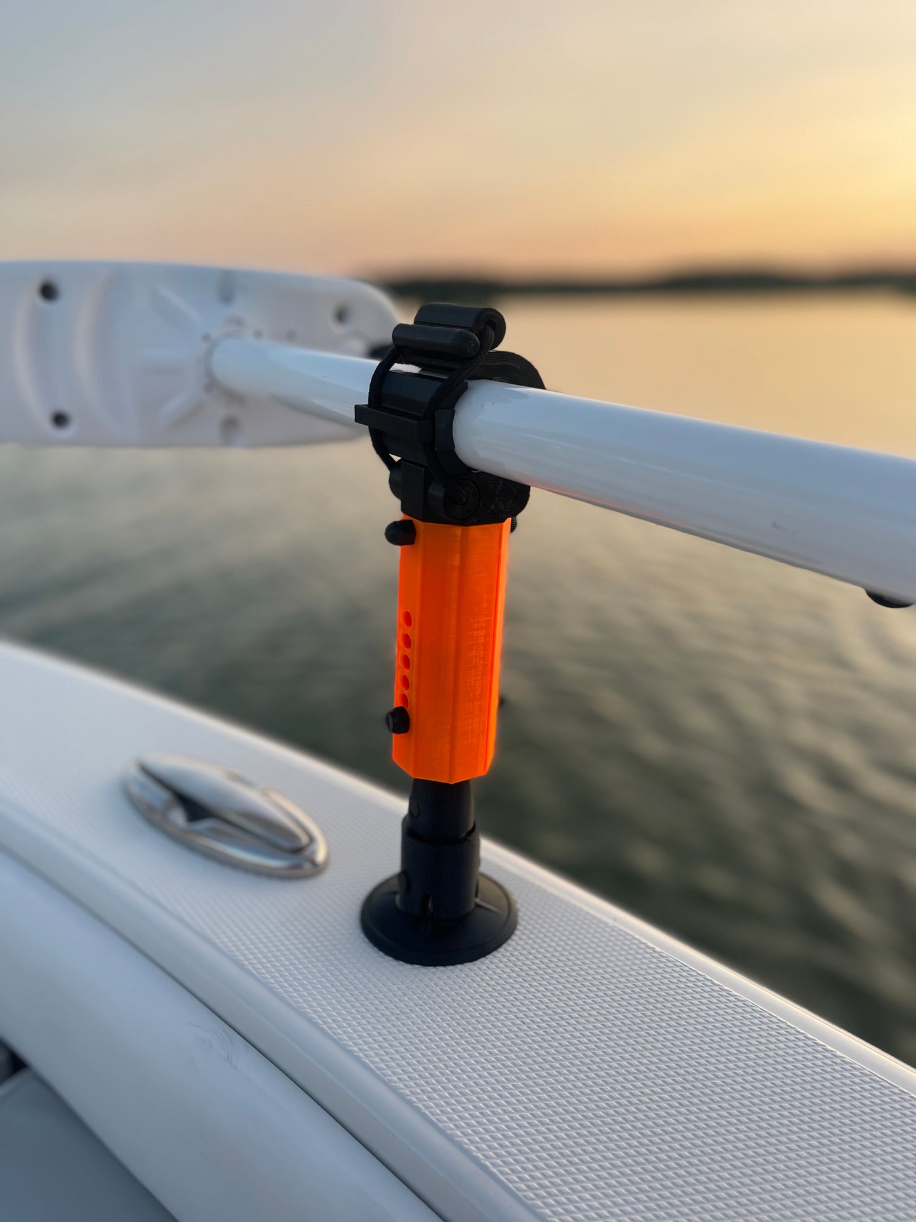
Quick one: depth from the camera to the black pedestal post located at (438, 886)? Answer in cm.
It's 54.1 centimeters away.
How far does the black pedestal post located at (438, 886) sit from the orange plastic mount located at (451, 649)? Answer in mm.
115 millimeters
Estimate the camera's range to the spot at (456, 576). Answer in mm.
480 millimeters, roughly.
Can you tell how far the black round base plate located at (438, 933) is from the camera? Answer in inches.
Close to 21.5 inches.
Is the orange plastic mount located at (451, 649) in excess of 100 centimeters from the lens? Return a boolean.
False
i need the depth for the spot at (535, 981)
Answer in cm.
That's 53.2 centimeters.
